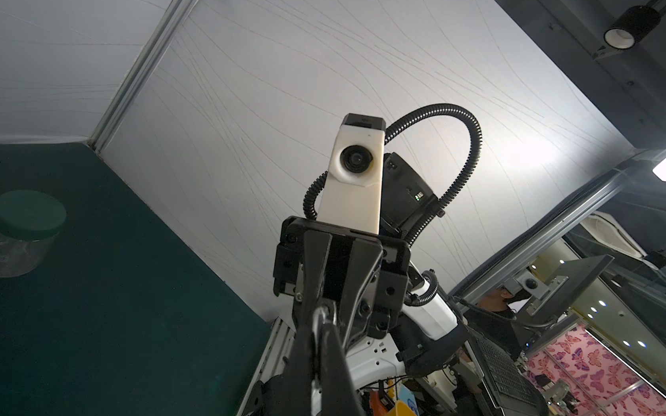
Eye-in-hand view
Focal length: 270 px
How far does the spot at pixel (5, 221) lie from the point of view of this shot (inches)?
roughly 13.3 in
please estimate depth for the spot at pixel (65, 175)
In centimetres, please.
roughly 57.8 cm
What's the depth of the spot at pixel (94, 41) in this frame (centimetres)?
roughly 53.1 cm
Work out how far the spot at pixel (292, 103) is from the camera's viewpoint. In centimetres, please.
roughly 68.1 cm
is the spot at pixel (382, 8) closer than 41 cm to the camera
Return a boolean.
false
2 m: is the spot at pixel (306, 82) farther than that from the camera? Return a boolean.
false
